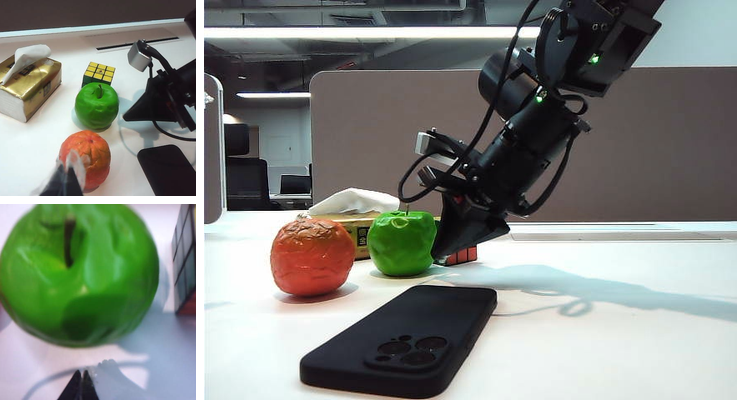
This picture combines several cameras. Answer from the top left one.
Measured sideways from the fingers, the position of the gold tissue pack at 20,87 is 10 cm to the left.
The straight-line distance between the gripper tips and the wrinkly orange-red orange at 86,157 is 13 cm.
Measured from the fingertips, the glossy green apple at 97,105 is 21 cm away.
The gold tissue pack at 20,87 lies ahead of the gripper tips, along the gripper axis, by 22 cm.
